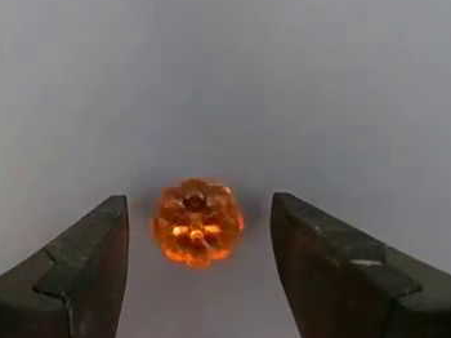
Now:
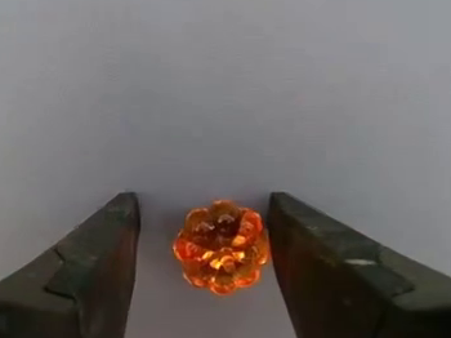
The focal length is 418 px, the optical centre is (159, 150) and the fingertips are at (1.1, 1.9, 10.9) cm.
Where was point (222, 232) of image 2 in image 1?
[192, 208]
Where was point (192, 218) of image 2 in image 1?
[163, 196]
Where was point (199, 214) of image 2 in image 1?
[169, 191]
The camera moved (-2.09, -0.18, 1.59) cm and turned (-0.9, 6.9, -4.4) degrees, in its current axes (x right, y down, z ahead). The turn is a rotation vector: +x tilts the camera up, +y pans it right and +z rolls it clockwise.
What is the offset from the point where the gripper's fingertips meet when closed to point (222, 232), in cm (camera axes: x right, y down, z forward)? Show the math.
Same point in image 1: (192, 208)
Lens distortion: small
Without the rotation = (192, 208) rotated by (0.9, -6.9, 4.4) degrees = (137, 202)
Disparity in x = 137 - 222 = -85 px
Pixels from centre = 137 - 159 = -22 px
Depth = (focal length * move right - pixels from centre * move ahead) / disparity = (418 * (-2.09) - (-22) * 1.59) / (-85) = (-873.62 - (-34.98)) / (-85) = -838.64 / (-85) = 9.9 cm
Right of the camera = (x - centre x) * depth / focal length = (222 - 159) * 9.9 / 418 = 1.5 cm
Down from the camera = (y - centre y) * depth / focal length = (232 - 150) * 9.9 / 418 = 1.9 cm
From the fingertips = (right, down, depth) - fingertips = (1.5, 1.9, 9.9) - (1.1, 1.9, 10.9) = (0.4, 0.0, -1.0) cm
Between the fingers? yes
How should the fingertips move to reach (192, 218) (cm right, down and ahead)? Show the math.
Same point in image 1: (163, 196)
Lens distortion: small
Without the rotation = (163, 196) rotated by (0.9, -6.9, 4.4) degrees = (109, 188)
Disparity in x = 109 - 192 = -83 px
Pixels from centre = 109 - 159 = -50 px
Depth = (focal length * move right - pixels from centre * move ahead) / disparity = (418 * (-2.09) - (-50) * 1.59) / (-83) = (-873.62 - (-79.5)) / (-83) = -794.12 / (-83) = 9.6 cm
Right of the camera = (x - centre x) * depth / focal length = (192 - 159) * 9.6 / 418 = 0.8 cm
Down from the camera = (y - centre y) * depth / focal length = (218 - 150) * 9.6 / 418 = 1.6 cm
From the fingertips = (right, down, depth) - fingertips = (0.8, 1.6, 9.6) - (1.1, 1.9, 10.9) = (-0.3, -0.3, -1.3) cm
Between the fingers? yes
